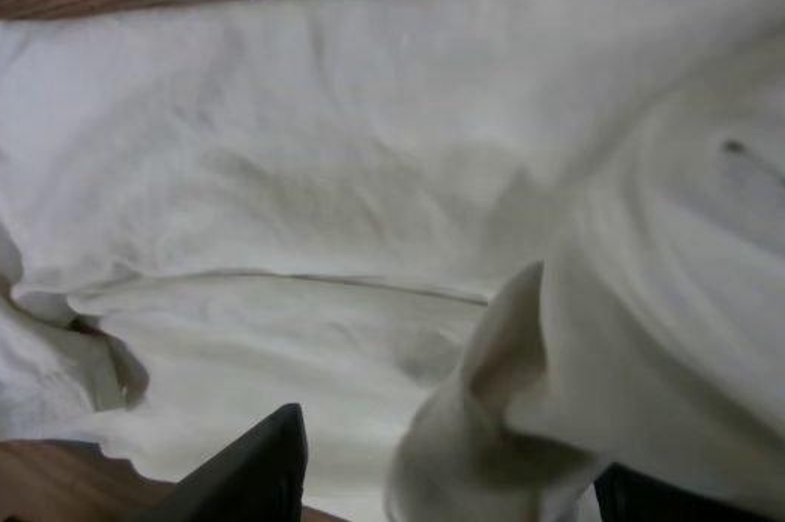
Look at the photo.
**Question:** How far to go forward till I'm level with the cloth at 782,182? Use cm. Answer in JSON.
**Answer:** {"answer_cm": 1.0}

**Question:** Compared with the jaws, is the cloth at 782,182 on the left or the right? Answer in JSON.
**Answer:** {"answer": "right"}

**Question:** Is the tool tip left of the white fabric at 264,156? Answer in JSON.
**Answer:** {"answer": false}

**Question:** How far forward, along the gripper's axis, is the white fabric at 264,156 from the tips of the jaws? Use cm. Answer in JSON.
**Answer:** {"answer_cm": 7.3}

